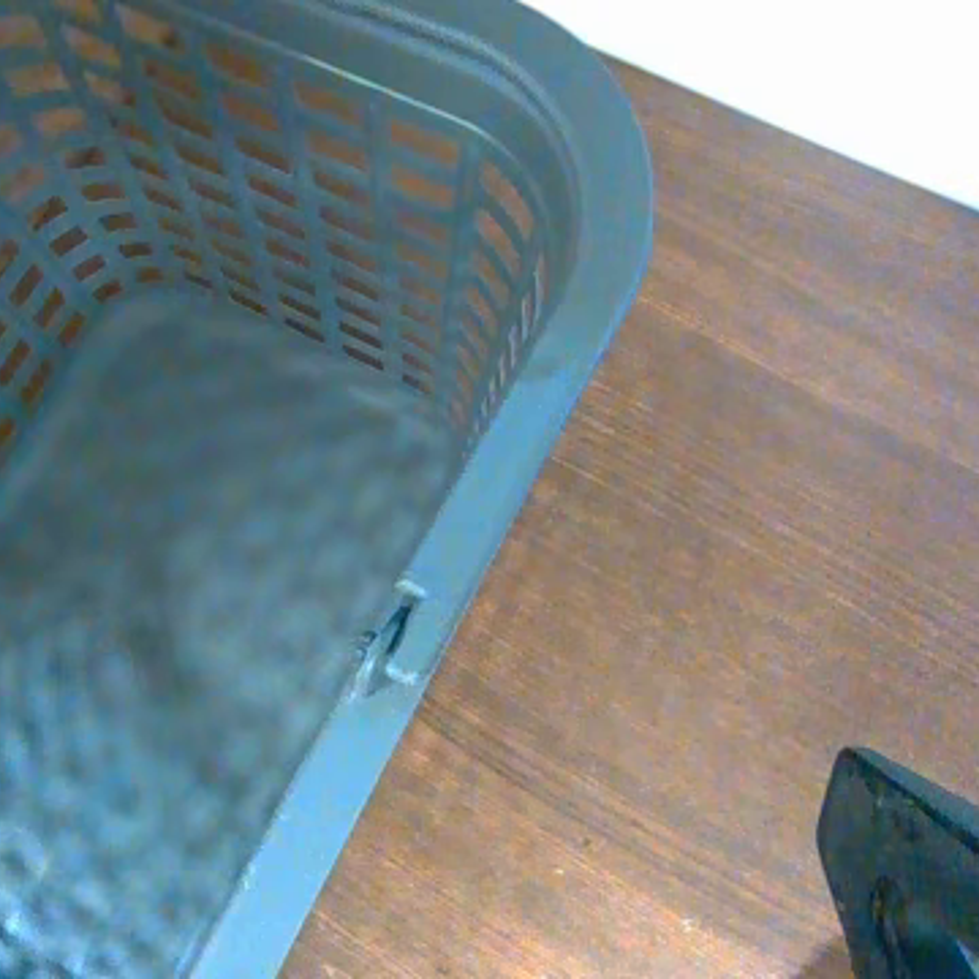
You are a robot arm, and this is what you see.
Question: In this image, is the grey basket at pixel (74, 308) less than 60 cm from the tips of the fingers?
Answer: yes

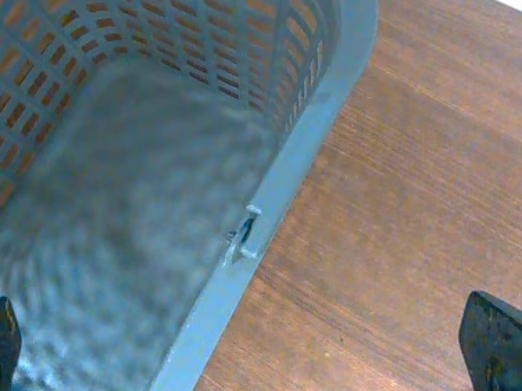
Question: In this image, is the grey basket at pixel (79, 70) less than 30 cm from the tips of the fingers?
Answer: no

